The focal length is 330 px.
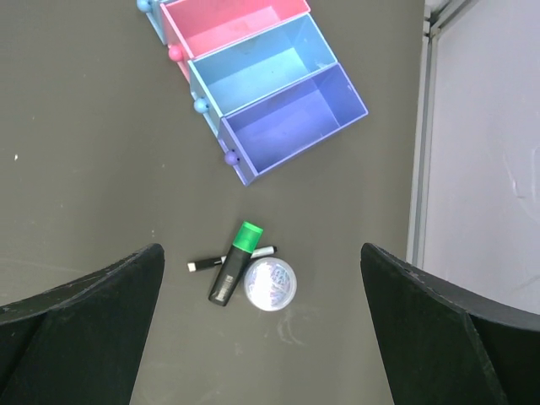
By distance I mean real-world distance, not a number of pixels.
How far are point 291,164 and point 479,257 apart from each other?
26.7 cm

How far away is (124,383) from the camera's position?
0.109m

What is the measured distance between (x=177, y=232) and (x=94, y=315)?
12.84 inches

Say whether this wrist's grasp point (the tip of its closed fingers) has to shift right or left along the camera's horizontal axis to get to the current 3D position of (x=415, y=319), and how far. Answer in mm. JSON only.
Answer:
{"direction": "right", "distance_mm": 46}

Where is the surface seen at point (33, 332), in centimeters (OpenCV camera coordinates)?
(-4.8, 2.6, 6.6)

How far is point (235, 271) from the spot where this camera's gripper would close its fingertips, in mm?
253

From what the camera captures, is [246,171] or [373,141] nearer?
[246,171]

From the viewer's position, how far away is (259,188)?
438mm

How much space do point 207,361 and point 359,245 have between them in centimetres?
24.5

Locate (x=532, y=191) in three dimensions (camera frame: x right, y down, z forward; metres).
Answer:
(0.292, -0.016, 0.362)

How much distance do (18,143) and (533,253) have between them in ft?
1.951

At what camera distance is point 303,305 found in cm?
42.6

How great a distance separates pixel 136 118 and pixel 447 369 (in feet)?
1.407

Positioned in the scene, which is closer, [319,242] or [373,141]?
[319,242]

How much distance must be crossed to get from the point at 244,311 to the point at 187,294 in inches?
2.86

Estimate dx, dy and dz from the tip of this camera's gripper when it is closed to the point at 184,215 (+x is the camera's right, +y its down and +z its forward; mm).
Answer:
(-103, -7, 264)

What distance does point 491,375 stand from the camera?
0.210ft

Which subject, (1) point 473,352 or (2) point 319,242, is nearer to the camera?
(1) point 473,352

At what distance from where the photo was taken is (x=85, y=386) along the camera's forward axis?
0.085m

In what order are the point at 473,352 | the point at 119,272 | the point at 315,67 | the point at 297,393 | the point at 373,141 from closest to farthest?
the point at 473,352 < the point at 119,272 < the point at 297,393 < the point at 315,67 < the point at 373,141

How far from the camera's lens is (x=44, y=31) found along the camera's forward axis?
0.413m

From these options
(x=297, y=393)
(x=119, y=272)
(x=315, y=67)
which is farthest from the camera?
(x=315, y=67)

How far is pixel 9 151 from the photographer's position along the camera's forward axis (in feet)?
1.262

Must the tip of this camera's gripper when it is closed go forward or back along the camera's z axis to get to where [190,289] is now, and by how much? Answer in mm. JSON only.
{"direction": "forward", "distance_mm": 252}

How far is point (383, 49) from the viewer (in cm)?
51.3

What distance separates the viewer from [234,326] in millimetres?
405

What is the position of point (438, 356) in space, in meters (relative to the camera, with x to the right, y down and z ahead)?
(0.043, 0.038, 0.083)
